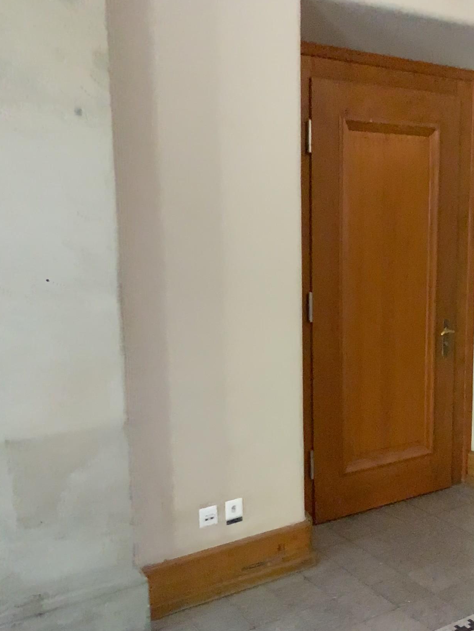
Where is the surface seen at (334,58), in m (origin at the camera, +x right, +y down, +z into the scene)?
(0.50, -1.33, 3.24)

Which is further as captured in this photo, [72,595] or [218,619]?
[218,619]

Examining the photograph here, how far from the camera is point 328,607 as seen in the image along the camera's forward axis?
8.67 ft

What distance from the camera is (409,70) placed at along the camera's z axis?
348 centimetres

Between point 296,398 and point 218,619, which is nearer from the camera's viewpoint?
point 218,619

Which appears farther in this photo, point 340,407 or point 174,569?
point 340,407

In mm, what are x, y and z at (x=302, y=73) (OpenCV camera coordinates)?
(327, -1206, 3130)

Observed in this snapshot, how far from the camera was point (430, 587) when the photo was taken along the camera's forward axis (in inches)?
109

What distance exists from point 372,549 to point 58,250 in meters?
2.13

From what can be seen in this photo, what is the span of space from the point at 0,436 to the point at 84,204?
0.88 metres

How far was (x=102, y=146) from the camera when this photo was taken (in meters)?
2.33

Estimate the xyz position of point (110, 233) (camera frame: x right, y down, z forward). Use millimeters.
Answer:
(-485, -316, 2418)

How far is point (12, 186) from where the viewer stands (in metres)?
2.14

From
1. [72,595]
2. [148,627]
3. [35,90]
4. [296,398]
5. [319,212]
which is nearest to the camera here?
[35,90]

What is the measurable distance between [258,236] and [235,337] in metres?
0.46

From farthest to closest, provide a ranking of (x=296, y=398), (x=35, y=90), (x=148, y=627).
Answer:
(x=296, y=398)
(x=148, y=627)
(x=35, y=90)

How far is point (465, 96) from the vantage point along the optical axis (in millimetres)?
3632

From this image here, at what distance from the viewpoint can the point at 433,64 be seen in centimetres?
353

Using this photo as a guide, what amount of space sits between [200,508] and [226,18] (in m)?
2.09

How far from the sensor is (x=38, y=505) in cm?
228

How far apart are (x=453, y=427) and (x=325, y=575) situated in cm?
143

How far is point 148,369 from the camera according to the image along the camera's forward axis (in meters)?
2.58

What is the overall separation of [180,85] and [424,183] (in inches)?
67.1
